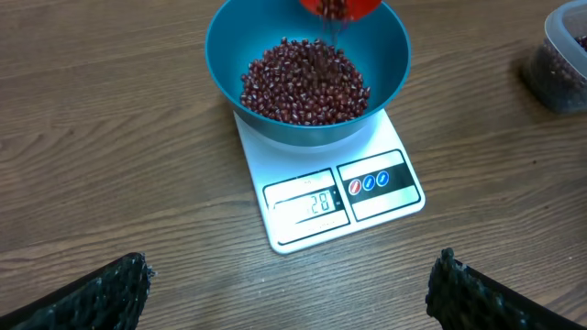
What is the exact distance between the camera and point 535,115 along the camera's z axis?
1.127 ft

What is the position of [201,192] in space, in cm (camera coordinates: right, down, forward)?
(-9.2, 2.7, 29.2)

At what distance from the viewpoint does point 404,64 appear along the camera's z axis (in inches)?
9.44

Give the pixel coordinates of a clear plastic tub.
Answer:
[564, 60]

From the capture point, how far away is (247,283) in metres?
0.26

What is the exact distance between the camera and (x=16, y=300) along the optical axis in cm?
24.7

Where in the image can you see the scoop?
[339, 7]

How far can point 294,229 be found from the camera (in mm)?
263

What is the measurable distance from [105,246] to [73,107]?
0.17 metres

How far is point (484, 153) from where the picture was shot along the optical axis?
0.32 m

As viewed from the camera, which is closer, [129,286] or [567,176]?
[129,286]

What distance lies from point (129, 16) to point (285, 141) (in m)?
0.31

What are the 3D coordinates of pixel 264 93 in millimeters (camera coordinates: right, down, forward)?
(-29, -69, 284)

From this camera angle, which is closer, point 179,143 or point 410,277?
point 410,277

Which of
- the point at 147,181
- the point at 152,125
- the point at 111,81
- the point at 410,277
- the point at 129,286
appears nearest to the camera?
the point at 129,286

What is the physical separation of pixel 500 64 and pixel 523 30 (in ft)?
0.26

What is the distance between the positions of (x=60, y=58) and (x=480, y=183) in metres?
0.50

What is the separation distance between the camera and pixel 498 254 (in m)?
0.28

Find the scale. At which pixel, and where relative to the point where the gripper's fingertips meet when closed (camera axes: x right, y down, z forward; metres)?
(368, 206), offset (0.069, 0.004, 0.179)

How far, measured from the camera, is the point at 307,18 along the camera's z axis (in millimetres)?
307
